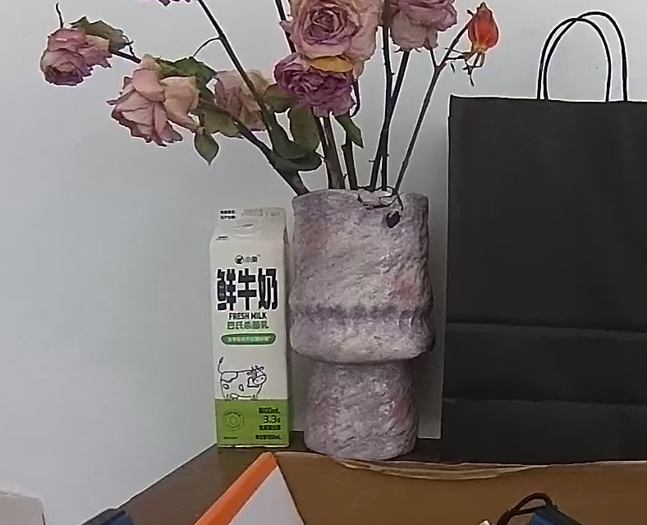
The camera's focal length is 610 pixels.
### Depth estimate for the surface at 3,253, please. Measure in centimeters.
80.0 cm

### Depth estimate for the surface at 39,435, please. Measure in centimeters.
78.8 cm

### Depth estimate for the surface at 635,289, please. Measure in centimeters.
47.2 cm

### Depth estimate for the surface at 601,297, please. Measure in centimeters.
48.2 cm

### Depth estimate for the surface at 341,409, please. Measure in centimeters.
55.0 cm

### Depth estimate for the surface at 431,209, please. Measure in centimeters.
62.0 cm

